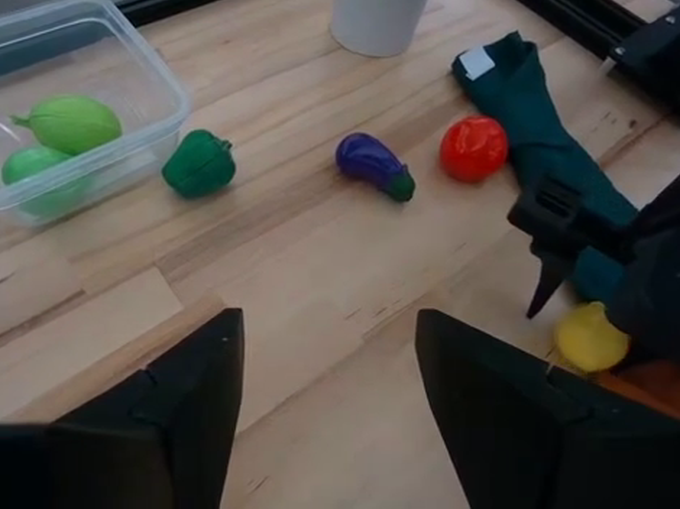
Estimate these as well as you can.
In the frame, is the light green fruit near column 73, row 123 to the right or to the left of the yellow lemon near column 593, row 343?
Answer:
left
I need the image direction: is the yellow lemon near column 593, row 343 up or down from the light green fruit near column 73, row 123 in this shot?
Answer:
down
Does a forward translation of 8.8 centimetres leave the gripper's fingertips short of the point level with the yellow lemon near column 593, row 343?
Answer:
yes
